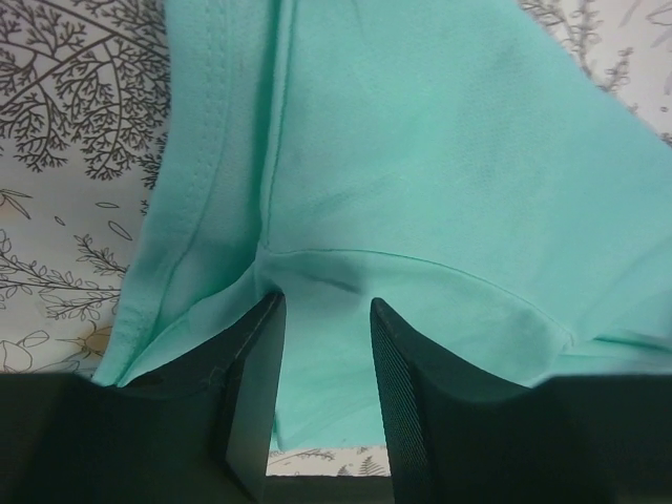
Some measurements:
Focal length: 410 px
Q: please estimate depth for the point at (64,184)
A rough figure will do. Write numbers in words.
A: eleven centimetres
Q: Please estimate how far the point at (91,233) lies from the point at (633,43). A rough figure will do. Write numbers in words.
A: nineteen centimetres
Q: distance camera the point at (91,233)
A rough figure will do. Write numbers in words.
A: thirteen centimetres
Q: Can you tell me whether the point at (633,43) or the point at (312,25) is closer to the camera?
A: the point at (312,25)
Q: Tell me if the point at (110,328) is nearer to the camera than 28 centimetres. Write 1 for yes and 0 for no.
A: 1
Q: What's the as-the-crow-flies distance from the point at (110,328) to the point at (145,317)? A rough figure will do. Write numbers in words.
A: two centimetres
